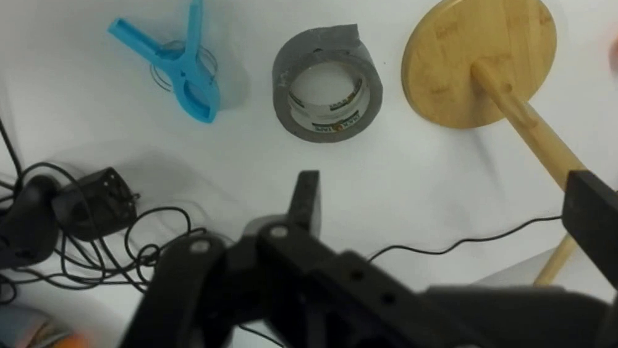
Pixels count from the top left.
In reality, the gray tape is 97 mm wide.
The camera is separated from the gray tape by 459 mm.
